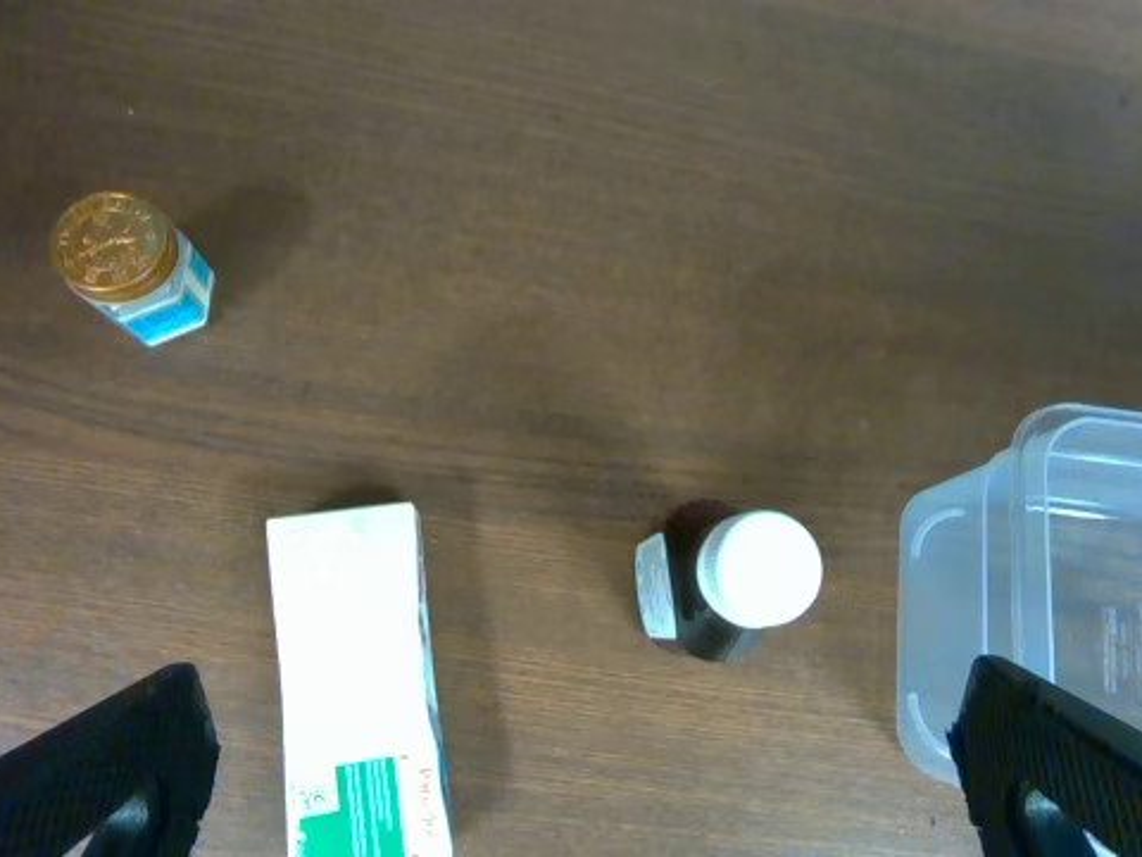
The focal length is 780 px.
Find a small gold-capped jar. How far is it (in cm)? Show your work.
Pixel: (127, 260)
Edge pixels: (96, 306), (175, 227)
Apparent size = sqrt((175 - 96)**2 + (306 - 227)**2) = 112 px
Physical size ~ 3.9 cm
Depth = focal length * physical size / apparent size = 780 * 3.9 / 112 = 27.2 cm
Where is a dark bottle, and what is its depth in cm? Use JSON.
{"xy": [729, 563], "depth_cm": 20.1}
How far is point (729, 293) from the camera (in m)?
0.346
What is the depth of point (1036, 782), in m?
0.079
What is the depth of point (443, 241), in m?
0.336
